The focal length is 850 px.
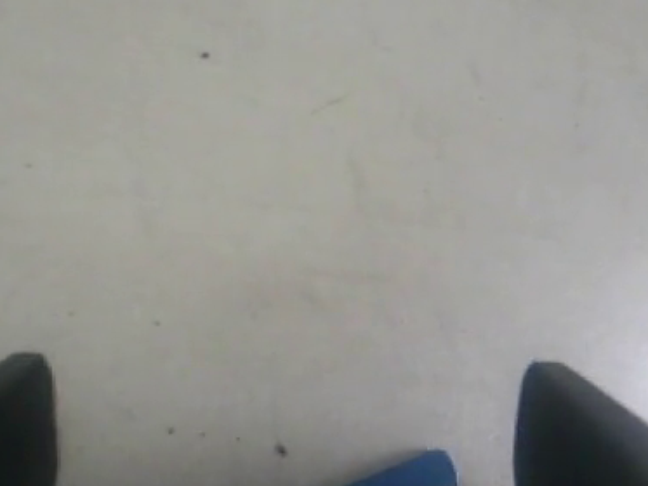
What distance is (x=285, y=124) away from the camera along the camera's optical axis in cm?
21.2

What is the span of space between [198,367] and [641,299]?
172 mm

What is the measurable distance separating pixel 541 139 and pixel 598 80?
43mm

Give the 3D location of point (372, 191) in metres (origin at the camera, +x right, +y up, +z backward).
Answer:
(0.013, 0.014, -0.226)

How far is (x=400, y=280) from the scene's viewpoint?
0.227 metres

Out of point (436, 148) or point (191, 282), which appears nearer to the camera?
point (191, 282)

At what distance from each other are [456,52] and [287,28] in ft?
0.203

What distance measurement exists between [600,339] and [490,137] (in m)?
0.075

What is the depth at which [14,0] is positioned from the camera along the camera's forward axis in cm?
17.4

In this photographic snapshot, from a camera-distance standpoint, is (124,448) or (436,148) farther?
(436,148)

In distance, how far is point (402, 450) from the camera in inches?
8.57

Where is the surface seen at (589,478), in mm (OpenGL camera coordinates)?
(31, -28, -102)

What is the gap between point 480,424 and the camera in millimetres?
236

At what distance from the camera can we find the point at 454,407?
0.231 m

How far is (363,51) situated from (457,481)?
118mm

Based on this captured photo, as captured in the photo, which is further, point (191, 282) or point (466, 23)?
point (466, 23)

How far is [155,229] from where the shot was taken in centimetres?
18.5

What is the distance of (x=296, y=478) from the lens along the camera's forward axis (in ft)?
0.646

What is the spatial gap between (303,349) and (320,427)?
0.74 inches

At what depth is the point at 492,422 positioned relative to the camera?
0.784ft

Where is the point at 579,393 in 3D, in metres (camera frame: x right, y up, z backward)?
(0.033, -0.019, -0.110)
